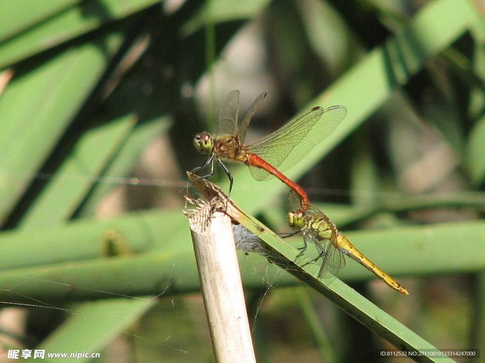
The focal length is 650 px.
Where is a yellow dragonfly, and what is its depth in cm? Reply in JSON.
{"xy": [330, 243], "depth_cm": 14.6}
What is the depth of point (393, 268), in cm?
13.2
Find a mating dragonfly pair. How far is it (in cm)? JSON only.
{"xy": [280, 161], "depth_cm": 16.8}
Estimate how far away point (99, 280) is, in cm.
12.2
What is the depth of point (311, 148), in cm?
16.2
